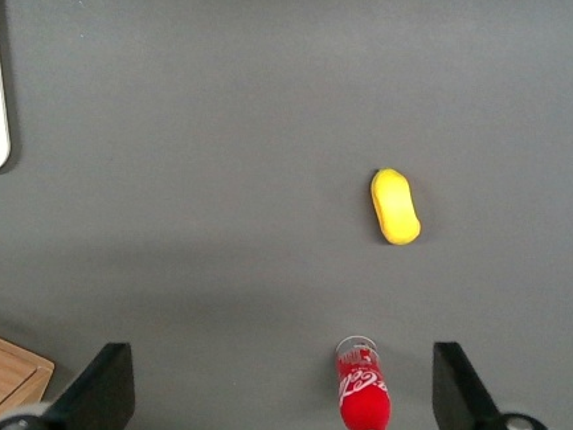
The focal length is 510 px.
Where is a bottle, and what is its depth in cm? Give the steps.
Position in the image: (363, 394)
Edges: (339, 406), (389, 403)
Size in the image = √((389 - 339)² + (406 - 403)²) = 50 px
Real size ≈ 5.0 cm
Depth = focal length · real size / size in the image = 510 · 5.0 / 50 = 51.0 cm
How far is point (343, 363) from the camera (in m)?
0.581
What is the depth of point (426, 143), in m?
0.585
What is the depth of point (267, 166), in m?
0.588
